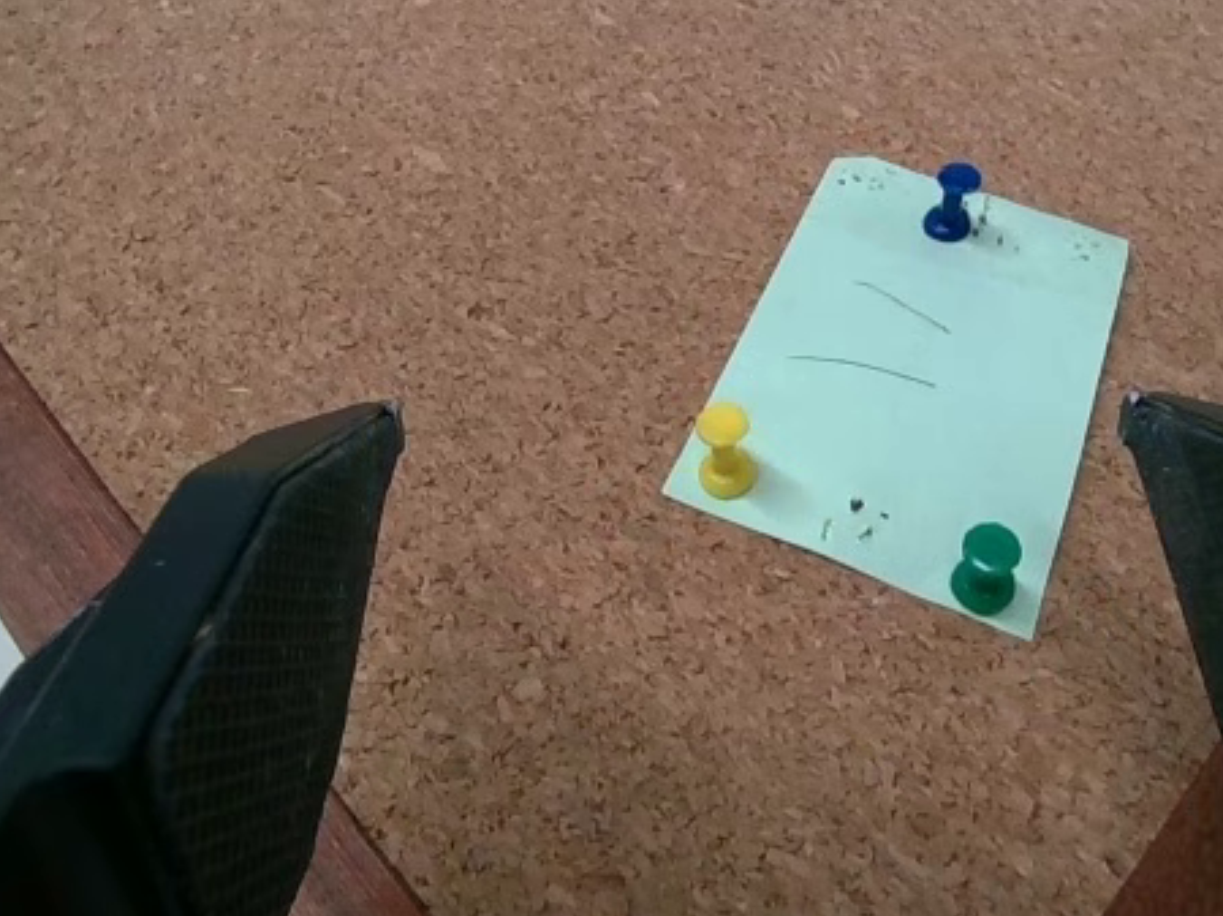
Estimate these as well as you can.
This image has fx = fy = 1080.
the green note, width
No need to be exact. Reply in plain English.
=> From the image, the width of the green note is estimated at 5 cm.
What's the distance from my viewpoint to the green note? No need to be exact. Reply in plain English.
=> From where the picture was taken, the green note is about 15 cm away.
